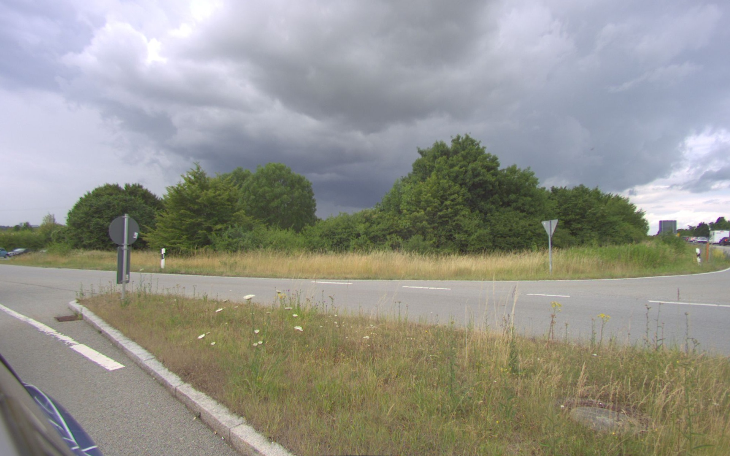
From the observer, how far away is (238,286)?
11.5m

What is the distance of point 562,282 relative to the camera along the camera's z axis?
1299cm

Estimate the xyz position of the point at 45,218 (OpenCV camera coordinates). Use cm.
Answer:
(-6233, -166, 7532)

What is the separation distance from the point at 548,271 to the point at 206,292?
12670 mm

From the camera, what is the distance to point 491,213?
29080 mm

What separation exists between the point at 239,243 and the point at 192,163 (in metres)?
6.51

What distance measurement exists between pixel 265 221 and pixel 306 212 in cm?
440

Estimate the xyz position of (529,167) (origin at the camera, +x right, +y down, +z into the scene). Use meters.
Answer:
(14.10, -4.78, 31.55)

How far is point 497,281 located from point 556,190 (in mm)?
26815

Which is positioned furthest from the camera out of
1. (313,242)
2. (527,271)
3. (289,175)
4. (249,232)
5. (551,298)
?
(289,175)

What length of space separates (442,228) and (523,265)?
11.0 meters

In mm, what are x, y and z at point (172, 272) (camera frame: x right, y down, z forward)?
(-8118, 1941, 16446)

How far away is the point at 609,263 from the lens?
19.0 meters

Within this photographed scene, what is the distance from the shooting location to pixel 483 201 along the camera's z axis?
30244mm

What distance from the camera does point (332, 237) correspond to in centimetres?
2717

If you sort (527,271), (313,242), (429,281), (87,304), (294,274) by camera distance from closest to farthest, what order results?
(87,304)
(429,281)
(527,271)
(294,274)
(313,242)

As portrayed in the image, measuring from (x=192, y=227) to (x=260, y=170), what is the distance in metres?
8.48

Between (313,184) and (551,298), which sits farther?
(313,184)

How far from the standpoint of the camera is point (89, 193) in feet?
155

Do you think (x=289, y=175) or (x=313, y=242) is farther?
(x=289, y=175)

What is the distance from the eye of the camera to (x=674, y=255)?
20.8 meters

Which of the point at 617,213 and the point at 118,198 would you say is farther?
the point at 118,198

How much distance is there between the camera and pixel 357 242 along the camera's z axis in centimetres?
2628
